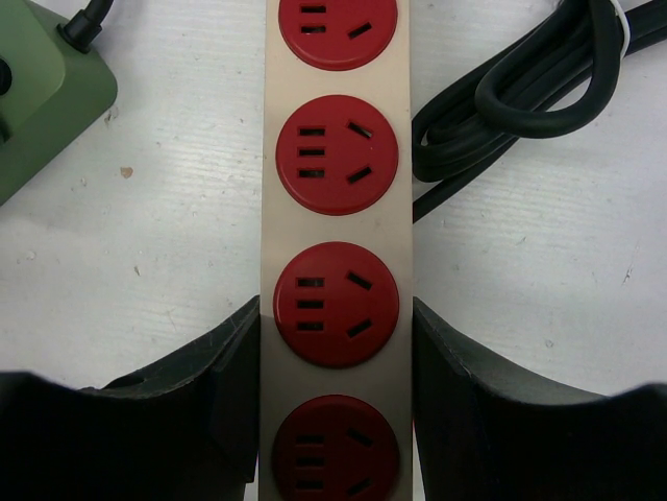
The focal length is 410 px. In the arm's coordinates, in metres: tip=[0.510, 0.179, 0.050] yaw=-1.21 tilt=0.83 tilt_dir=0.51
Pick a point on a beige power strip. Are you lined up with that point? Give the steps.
Beige power strip: at (337, 352)
Spot straight below the gripper: (338, 306)
Gap right in the picture ≈ 0.004 m
Gap up in the picture ≈ -0.008 m
Picture right, in the arm's axes = (cos(yaw), sin(yaw)) = (cos(-1.21), sin(-1.21)) = (0.353, -0.936)
Picture up, in the arm's axes = (-sin(yaw), cos(yaw)) = (0.936, 0.353)
Move = gap right · picture right + gap up · picture up = 0.004 · (0.353, -0.936) + (-0.008) · (0.936, 0.353) = (-0.006, -0.007) m
New position = tip + move = (0.510, 0.179) + (-0.006, -0.007) = (0.504, 0.172) m
Length of the move = √((-0.006)² + (-0.007)²) = 0.009 m
Lined up (within 0.02 m)? 0.009 < 0.02, so yes
